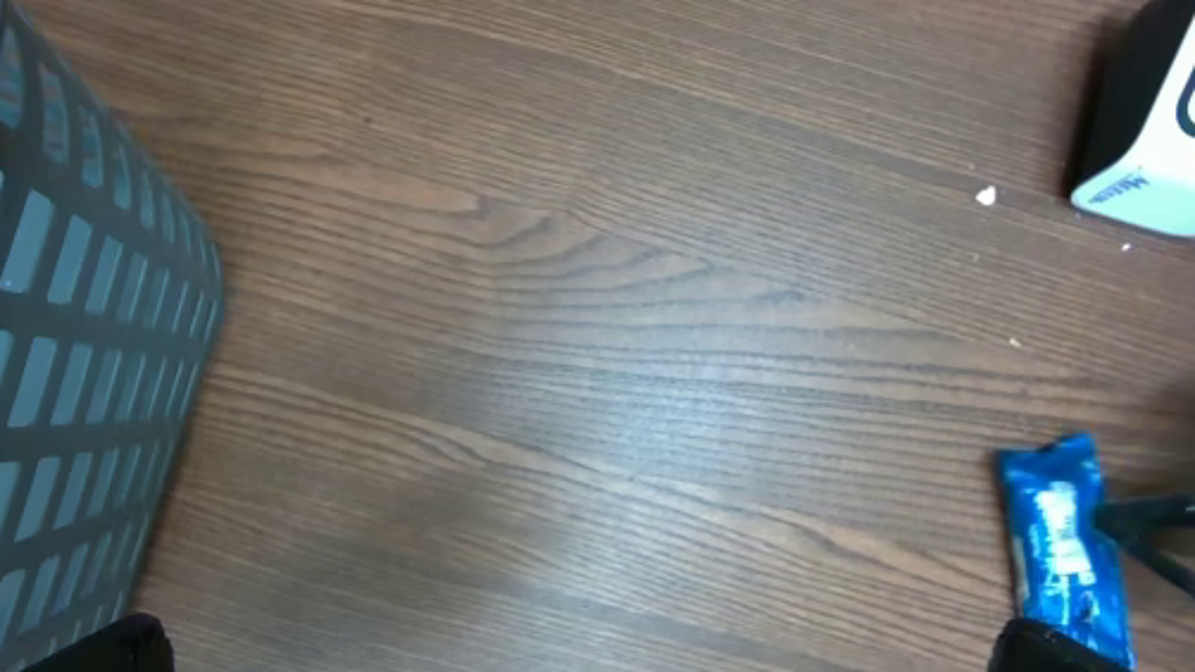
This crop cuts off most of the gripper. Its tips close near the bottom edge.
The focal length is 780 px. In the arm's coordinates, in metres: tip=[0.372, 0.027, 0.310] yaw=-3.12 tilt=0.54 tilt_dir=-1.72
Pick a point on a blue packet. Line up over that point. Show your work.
Blue packet: at (1072, 592)
Spot straight below the gripper: (506, 494)
Offset right in the picture ≈ 0.304 m
Offset up in the picture ≈ -0.050 m
Picture right, in the arm's axes = (cos(yaw), sin(yaw)) = (cos(-3.12), sin(-3.12)) = (-1.000, -0.022)
Picture up, in the arm's axes = (-sin(yaw), cos(yaw)) = (0.022, -1.000)
Move = offset right * picture right + offset up * picture up = 0.304 * (-1.000, -0.022) + (-0.050) * (0.022, -1.000) = (-0.305, 0.043) m
New position = tip + move = (0.372, 0.027) + (-0.305, 0.043) = (0.067, 0.070) m
Length of the move = sqrt((-0.305)^2 + 0.043^2) = 0.308 m
Lined up before moving (within 0.02 m)? 0.308 >= 0.02, so no
